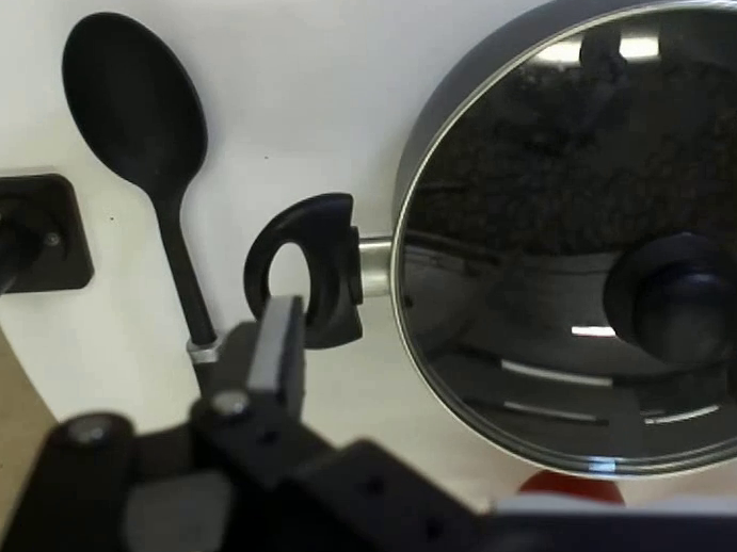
distance from camera to the spot at pixel (29,220) (centimeters) = 47.4
depth to the spot at pixel (191,110) (centimeters) = 42.2
can see the lid = yes
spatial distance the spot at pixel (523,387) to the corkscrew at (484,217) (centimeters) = corkscrew not visible
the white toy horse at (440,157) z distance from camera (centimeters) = no white toy horse in view
